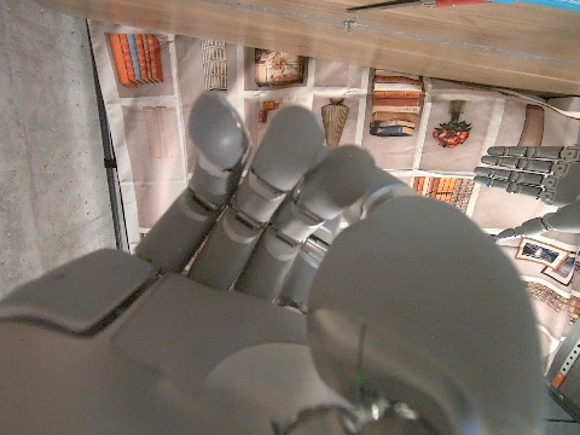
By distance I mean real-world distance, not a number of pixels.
- How far does pixel (134, 208) sit from pixel (532, 199)?
- About 47.3 inches.
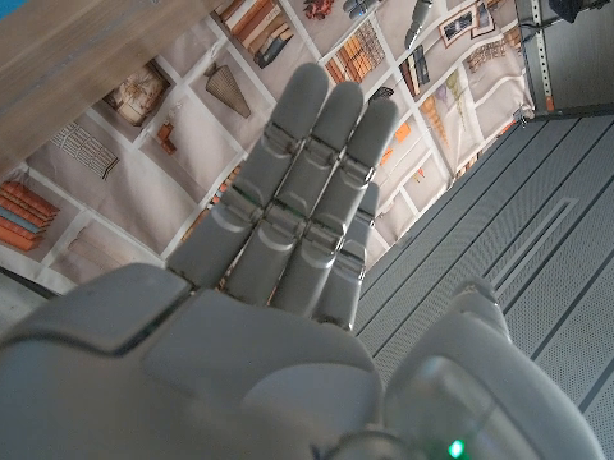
- How far does pixel (591, 79) sit from pixel (608, 268)?
- About 48.9 inches.
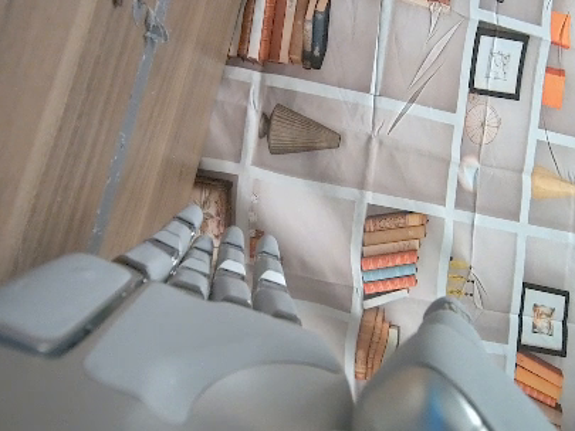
- How far does pixel (313, 321) sit from pixel (270, 74)?
- About 15.1 inches.
